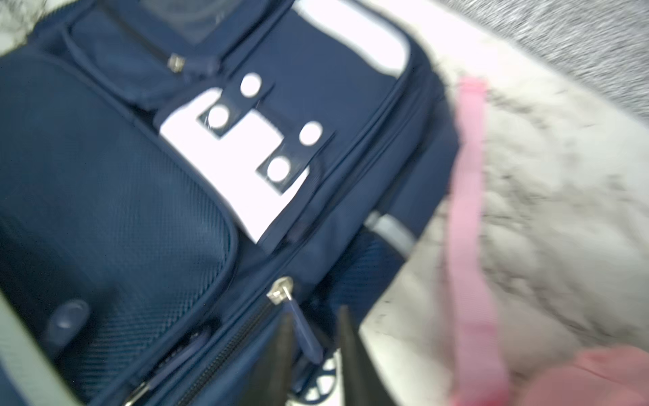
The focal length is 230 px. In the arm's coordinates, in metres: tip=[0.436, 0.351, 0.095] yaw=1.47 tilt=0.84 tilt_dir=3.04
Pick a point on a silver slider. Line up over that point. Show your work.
Silver slider: pixel (281, 290)
Going straight down, the gripper lands at: (319, 319)
Offset right in the image: about -0.023 m
Offset up in the image: about 0.015 m
Image right, in the arm's axes = (cos(yaw), sin(yaw)) = (cos(1.47), sin(1.47)) = (0.101, 0.995)
Image up, in the arm's axes = (-sin(yaw), cos(yaw)) = (-0.995, 0.101)
Move = offset right * image right + offset up * image up = -0.023 * (0.101, 0.995) + 0.015 * (-0.995, 0.101) = (-0.017, -0.021) m
Target = tip + move = (0.436, 0.351) + (-0.017, -0.021) = (0.419, 0.330) m
Length of the move = sqrt((-0.017)^2 + (-0.021)^2) = 0.027 m
Already lined up (within 0.02 m)? 0.027 >= 0.02, so no
